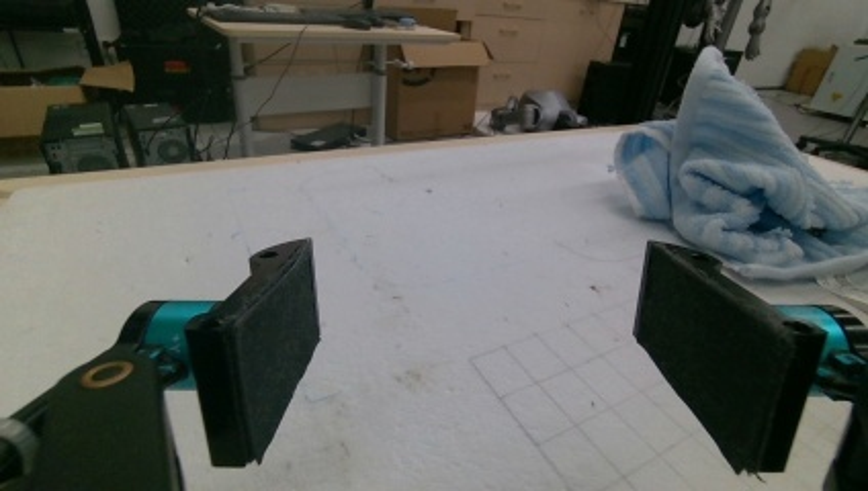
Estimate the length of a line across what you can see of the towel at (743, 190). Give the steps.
Physical size ≈ 14.9 cm
Edges: (667, 121), (833, 273)
Size in pixels = √((833 − 667)² + (273 − 121)²) = 225 px
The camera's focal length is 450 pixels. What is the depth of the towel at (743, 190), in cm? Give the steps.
Depth = focal length × physical size / size in pixels = 450 × 14.9 / 225 = 29.8 cm
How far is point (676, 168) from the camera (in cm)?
32.4
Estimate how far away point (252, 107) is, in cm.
173.6
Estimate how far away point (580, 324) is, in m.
0.228
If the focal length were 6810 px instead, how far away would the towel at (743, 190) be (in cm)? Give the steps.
Depth = focal length × physical size / size in pixels = 6810 × 14.9 / 225 = 451.0 cm
